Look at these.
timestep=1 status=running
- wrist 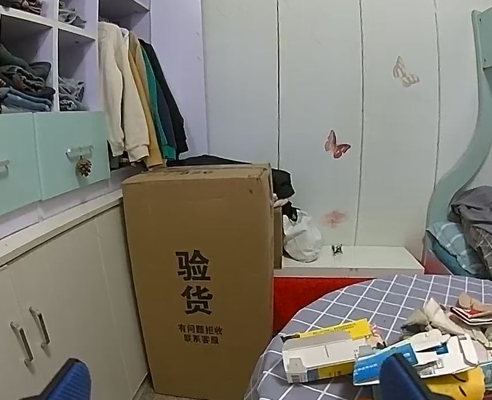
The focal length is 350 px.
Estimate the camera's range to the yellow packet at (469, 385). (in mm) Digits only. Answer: 229
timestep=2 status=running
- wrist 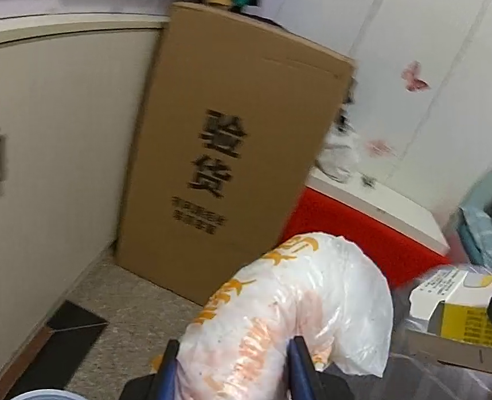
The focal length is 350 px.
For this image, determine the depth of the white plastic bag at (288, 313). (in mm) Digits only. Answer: 114
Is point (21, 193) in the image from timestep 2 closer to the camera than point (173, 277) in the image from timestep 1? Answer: yes
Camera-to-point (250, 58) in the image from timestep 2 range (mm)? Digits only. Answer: 741
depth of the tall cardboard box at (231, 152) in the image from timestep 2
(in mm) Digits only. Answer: 852
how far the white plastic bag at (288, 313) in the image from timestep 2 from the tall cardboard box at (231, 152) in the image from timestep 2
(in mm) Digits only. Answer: 756
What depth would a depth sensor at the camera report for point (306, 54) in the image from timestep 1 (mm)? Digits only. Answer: 1570
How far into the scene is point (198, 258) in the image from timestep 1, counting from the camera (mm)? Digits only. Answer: 1056
